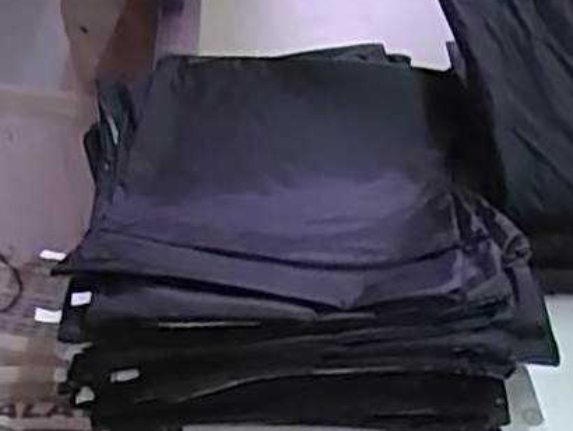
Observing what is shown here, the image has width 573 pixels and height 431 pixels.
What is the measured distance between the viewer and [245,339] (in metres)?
0.566

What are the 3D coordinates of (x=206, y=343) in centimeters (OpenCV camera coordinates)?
(-5.0, 8.0, 56.3)

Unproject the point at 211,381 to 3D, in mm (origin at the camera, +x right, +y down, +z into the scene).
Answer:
(-47, 104, 567)

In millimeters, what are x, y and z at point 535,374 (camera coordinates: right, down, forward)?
(169, 107, 620)

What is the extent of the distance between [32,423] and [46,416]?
18mm

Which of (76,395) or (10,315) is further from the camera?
(10,315)

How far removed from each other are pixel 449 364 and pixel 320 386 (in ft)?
0.270

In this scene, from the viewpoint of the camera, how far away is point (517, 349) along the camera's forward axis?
573mm

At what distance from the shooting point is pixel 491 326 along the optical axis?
565mm

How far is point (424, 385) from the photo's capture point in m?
0.576

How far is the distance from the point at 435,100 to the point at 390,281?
0.776ft

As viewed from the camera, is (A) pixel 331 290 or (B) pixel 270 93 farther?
(B) pixel 270 93

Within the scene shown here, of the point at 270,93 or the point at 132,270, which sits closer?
the point at 132,270

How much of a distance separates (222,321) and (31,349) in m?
0.654

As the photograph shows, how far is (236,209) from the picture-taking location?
688 mm

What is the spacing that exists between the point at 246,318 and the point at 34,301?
3.862 feet

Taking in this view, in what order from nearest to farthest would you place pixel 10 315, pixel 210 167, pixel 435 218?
pixel 435 218, pixel 210 167, pixel 10 315

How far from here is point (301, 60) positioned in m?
0.848

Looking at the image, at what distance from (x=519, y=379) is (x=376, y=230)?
0.485ft

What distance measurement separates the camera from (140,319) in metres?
0.557

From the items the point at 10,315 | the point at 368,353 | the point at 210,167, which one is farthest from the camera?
the point at 10,315

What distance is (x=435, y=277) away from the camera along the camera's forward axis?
0.588 metres

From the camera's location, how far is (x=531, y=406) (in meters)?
0.615
